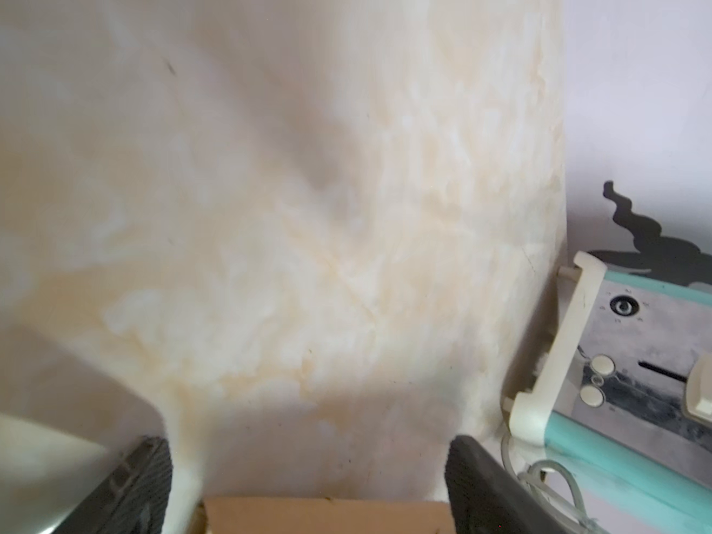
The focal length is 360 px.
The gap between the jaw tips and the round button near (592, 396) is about 31.1 cm.
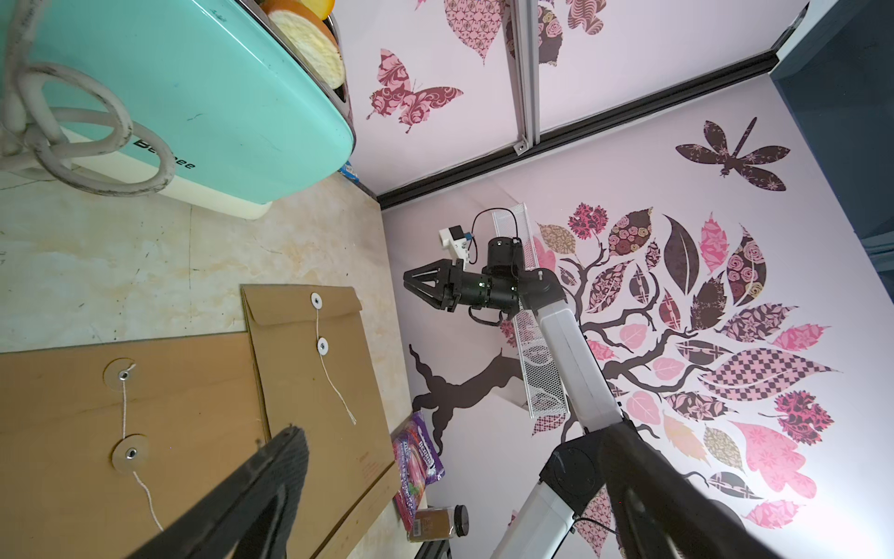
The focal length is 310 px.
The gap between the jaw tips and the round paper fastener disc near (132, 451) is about 29.0 cm.
